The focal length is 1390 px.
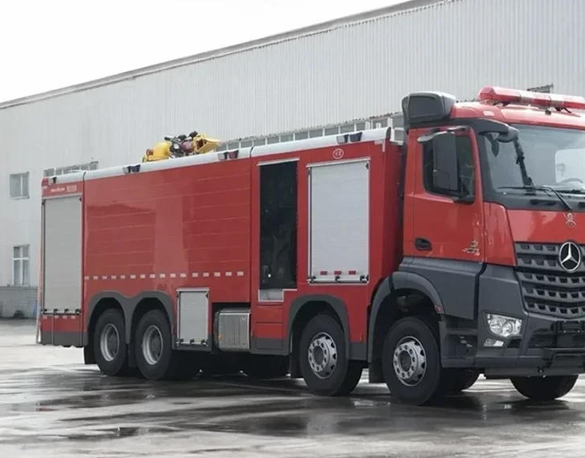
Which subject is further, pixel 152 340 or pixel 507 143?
pixel 152 340

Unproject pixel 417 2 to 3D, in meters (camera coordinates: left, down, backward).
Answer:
(-3.18, -5.73, -35.32)

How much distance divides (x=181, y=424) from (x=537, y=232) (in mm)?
4435

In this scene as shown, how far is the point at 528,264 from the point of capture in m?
15.0

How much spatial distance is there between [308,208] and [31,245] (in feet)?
133

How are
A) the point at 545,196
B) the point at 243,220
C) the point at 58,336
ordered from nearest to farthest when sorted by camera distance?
the point at 545,196, the point at 243,220, the point at 58,336

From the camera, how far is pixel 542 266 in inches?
596

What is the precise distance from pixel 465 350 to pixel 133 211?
7.51 metres

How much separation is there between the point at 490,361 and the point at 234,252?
16.0 ft

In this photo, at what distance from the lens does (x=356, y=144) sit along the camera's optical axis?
54.9 ft

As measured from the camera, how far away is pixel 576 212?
1538 cm

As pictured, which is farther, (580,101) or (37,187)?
(37,187)

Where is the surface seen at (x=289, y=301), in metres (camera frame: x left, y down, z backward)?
(0.04, 0.91, -17.56)

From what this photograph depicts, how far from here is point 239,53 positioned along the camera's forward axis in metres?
42.8

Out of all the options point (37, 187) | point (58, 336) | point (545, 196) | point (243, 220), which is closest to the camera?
point (545, 196)

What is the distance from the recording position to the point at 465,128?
1534 cm

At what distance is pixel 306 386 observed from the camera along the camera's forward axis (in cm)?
1922

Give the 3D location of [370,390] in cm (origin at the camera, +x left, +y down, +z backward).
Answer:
(-104, 215, -1848)

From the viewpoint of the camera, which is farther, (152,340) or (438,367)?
(152,340)

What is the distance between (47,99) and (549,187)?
4210cm

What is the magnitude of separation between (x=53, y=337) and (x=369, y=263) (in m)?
8.03

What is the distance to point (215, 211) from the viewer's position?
754 inches

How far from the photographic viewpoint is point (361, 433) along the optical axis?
12.9 meters
